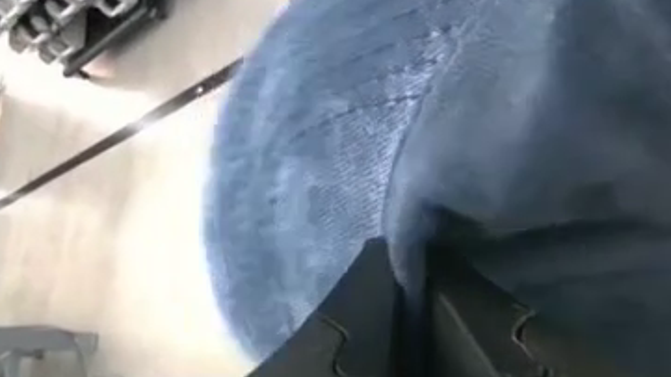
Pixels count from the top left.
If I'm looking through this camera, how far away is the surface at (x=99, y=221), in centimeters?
279.2
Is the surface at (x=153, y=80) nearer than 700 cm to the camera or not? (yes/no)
Yes
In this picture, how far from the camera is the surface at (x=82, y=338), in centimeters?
261.4
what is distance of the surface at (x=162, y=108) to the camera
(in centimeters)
263.6
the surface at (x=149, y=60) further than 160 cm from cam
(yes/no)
Yes
